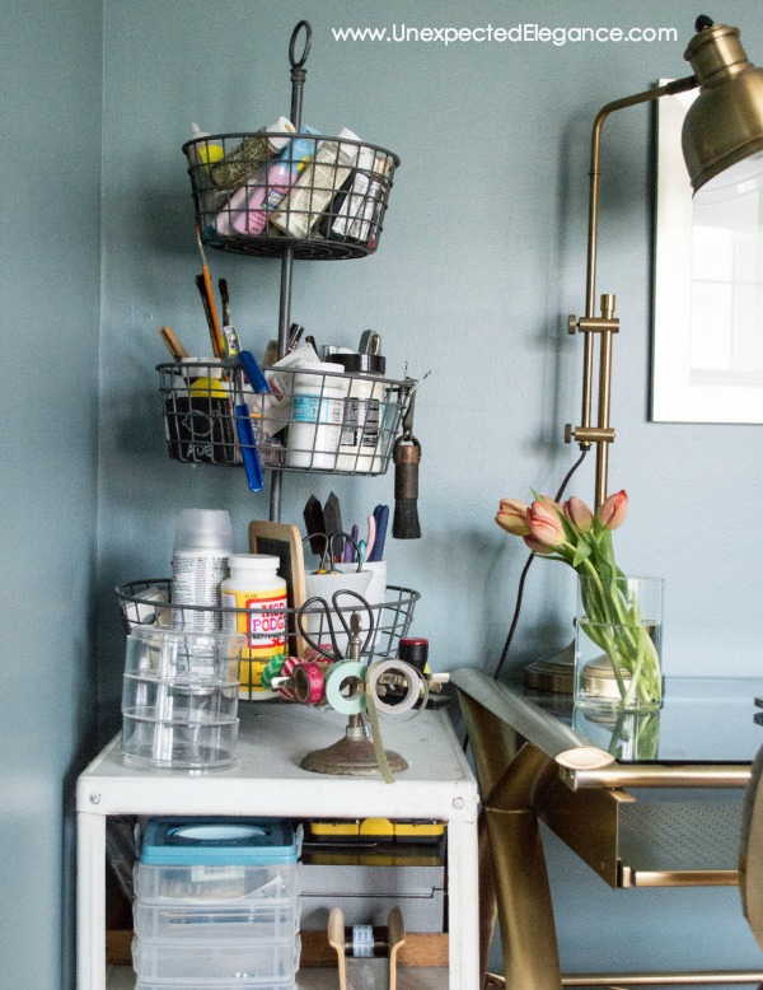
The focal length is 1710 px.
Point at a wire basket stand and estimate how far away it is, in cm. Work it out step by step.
Location: (286, 234)
Opposite edges: (271, 521), (309, 24)
Size in pixels = √((309 − 271)² + (521 − 24)²) = 498 px
True size ≈ 54.5 cm
Depth = focal length × true size ÷ size in pixels = 1710 × 54.5 ÷ 498 = 187.1 cm
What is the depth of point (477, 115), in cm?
213.8
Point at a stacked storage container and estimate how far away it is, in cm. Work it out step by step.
Location: (216, 905)
Opposite edges: (196, 989), (238, 818)
Size in pixels = √((238 − 196)² + (989 − 818)²) = 176 px
True size ≈ 17.9 cm
Depth = focal length × true size ÷ size in pixels = 1710 × 17.9 ÷ 176 = 173.9 cm
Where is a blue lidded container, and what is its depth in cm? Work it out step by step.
Location: (219, 841)
Opposite edges: (143, 843), (299, 841)
Size in pixels = √((299 − 143)² + (843 − 841)²) = 156 px
True size ≈ 16.0 cm
Depth = focal length × true size ÷ size in pixels = 1710 × 16.0 ÷ 156 = 175.4 cm
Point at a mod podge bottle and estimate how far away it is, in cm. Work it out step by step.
Location: (257, 617)
Opposite edges: (253, 554), (257, 699)
Size in pixels = √((257 − 253)² + (699 − 554)²) = 145 px
True size ≈ 15.5 cm
Depth = focal length × true size ÷ size in pixels = 1710 × 15.5 ÷ 145 = 182.8 cm
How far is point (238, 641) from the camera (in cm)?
177.7
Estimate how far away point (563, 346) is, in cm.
214.9
